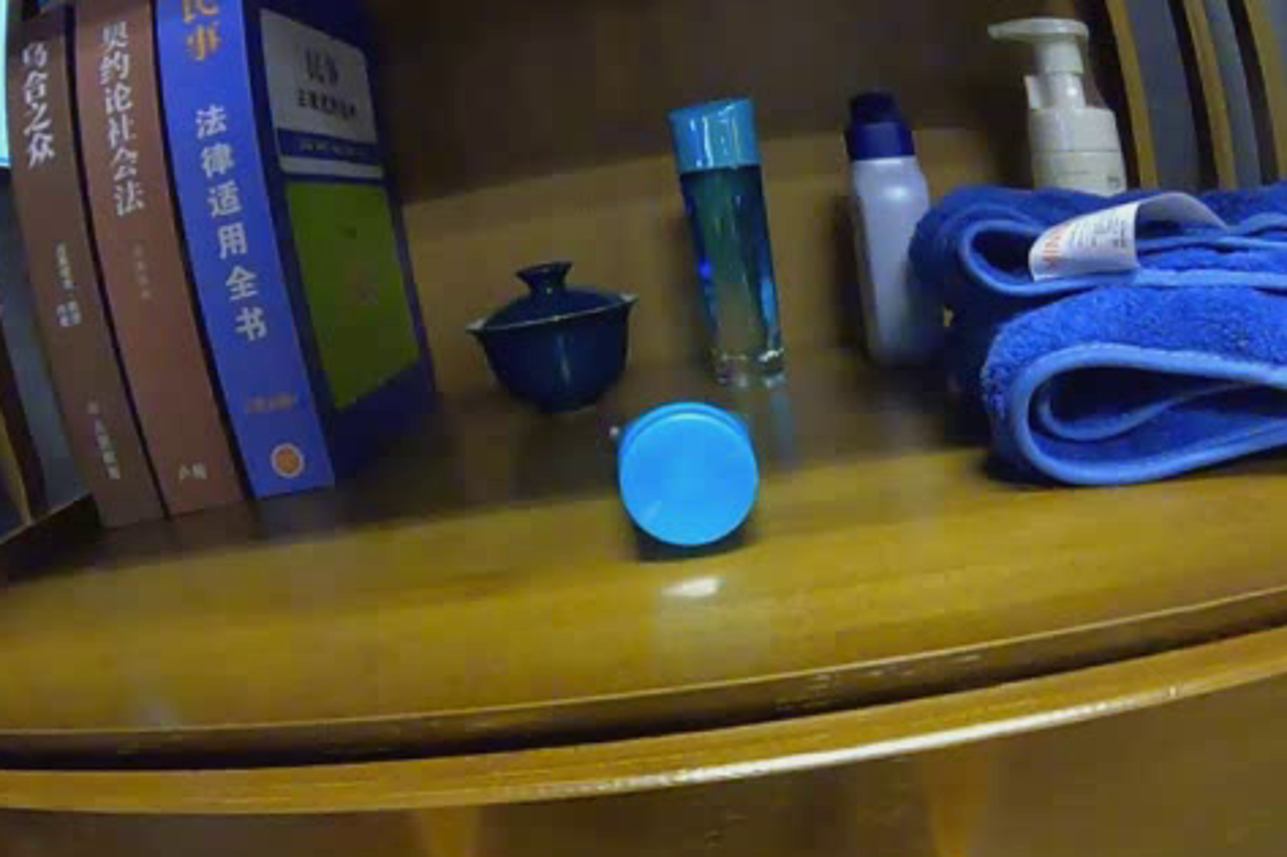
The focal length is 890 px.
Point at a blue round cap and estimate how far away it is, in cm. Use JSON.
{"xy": [687, 474], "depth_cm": 19.2}
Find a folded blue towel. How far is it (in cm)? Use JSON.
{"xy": [1242, 327], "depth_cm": 17.3}
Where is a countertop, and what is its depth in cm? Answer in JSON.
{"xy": [684, 618], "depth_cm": 16.4}
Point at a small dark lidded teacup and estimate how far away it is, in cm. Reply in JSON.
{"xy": [553, 335], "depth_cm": 34.6}
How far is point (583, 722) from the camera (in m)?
0.14
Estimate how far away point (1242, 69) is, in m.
0.27
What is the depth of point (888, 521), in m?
0.20
